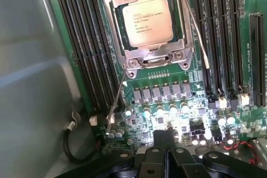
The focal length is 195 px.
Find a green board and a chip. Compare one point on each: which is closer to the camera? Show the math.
Green board: at (152, 77), depth ~ 20.2 cm
Chip: at (148, 21), depth ~ 17.7 cm
Depths: 17.7 < 20.2
Answer: chip
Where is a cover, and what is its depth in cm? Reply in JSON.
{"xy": [154, 57], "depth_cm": 18.8}
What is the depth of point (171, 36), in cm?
18.0
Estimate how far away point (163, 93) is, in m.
0.206
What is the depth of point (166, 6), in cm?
17.2
